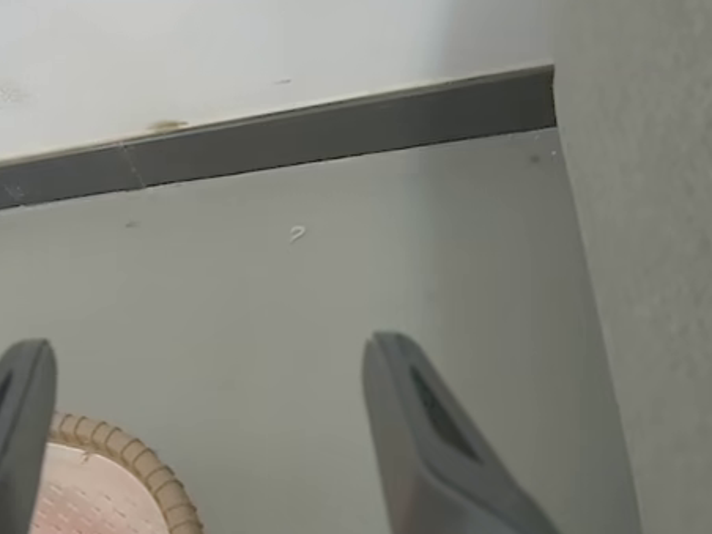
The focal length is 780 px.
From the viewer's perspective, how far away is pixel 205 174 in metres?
0.538

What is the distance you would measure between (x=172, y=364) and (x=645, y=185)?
311mm

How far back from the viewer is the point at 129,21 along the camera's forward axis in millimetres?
446

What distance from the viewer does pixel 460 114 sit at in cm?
50.5

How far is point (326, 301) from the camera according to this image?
0.468m

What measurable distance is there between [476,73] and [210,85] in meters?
0.154

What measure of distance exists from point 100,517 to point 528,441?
0.679 ft

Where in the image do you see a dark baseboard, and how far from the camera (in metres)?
(104, 166), 0.532 metres

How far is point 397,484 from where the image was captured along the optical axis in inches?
3.59

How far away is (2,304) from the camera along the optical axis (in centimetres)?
50.6

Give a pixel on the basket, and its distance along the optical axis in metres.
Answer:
[136,462], 0.249 metres

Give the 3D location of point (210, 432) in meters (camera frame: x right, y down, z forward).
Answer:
(-0.080, 0.090, 0.425)

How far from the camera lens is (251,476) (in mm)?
406

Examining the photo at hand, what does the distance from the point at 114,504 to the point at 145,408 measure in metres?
0.155

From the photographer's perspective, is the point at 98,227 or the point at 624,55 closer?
the point at 624,55

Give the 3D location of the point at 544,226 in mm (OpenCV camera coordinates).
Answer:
(99, -22, 477)

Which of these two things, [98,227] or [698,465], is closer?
[698,465]

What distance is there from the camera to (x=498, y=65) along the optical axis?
0.481 m

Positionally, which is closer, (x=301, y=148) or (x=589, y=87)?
(x=589, y=87)
